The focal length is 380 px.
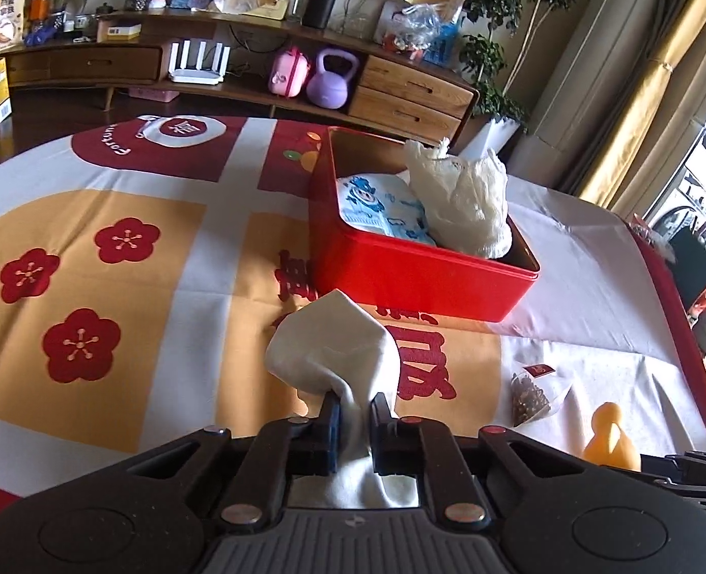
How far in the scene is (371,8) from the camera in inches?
56.67

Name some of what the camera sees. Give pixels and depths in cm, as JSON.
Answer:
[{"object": "tablecloth", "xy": [118, 276], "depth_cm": 22.7}, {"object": "duck", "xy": [609, 437], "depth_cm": 19.1}, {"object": "white sock", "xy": [336, 348], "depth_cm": 16.4}]

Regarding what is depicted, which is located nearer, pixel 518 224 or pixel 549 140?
pixel 518 224

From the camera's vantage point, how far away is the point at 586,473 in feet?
0.20

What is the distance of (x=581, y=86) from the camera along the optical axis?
1.36 metres

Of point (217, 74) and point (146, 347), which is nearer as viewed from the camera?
point (146, 347)

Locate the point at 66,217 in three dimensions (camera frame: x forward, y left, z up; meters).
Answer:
(0.245, 0.235, 0.061)

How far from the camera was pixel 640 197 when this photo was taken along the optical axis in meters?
1.44

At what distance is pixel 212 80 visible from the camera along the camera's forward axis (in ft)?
4.59

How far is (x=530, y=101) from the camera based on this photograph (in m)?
1.61

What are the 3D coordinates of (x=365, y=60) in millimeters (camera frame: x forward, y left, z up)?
(1357, -49, 922)

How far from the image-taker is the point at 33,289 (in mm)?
192

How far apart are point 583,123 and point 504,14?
0.62 meters

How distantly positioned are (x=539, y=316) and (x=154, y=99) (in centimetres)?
180.7

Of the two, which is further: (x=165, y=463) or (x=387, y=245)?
(x=387, y=245)

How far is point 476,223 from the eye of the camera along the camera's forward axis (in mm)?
286

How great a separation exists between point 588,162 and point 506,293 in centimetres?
165.3

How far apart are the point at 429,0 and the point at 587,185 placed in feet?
3.59
